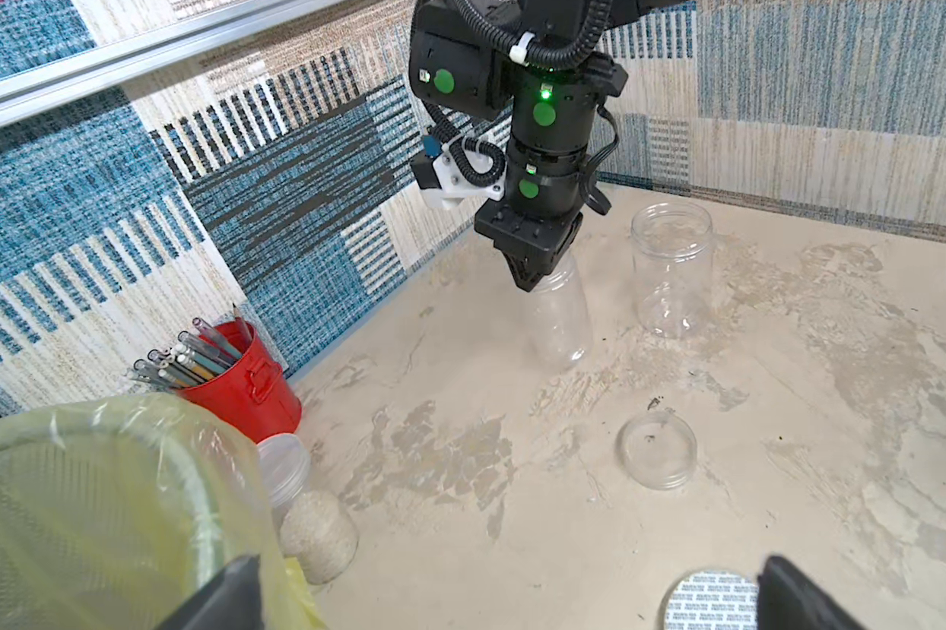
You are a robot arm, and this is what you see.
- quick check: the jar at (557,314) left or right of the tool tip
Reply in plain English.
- With respect to the fingers, the jar at (557,314) is located on the right.
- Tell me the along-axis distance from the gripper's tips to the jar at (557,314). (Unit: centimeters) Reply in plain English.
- The forward distance from the fingertips along the tool axis to the jar at (557,314) is 38.0 cm.
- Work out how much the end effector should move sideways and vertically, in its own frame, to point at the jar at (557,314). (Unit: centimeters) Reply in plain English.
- In the tool frame, pointing the fingers straight at the jar at (557,314) calls for a shift of 4.2 cm to the right and 20.7 cm down.
